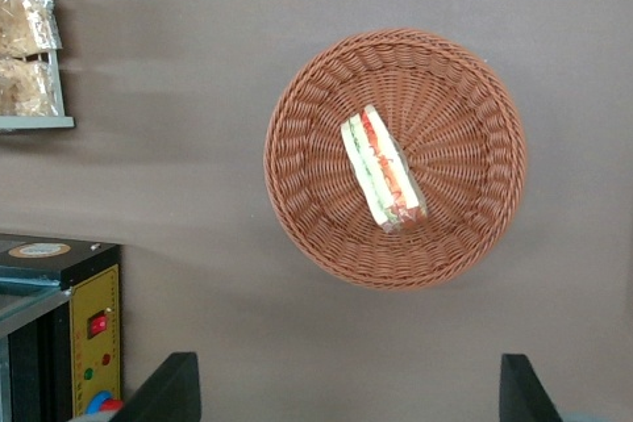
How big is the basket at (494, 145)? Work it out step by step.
Physical span ≈ 29.5 cm
Edges: (263, 159), (525, 159)
Span in pixels = 525 − 263 = 262 px
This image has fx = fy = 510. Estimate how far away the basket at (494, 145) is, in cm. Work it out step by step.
Distance = focal length × physical span ÷ span in pixels = 510 × 29.5 ÷ 262 = 57.4 cm
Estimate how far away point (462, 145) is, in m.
0.61
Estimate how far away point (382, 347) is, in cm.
67.0
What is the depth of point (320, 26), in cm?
60.8
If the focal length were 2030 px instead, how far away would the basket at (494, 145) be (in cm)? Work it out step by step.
Distance = focal length × physical span ÷ span in pixels = 2030 × 29.5 ÷ 262 = 228.6 cm
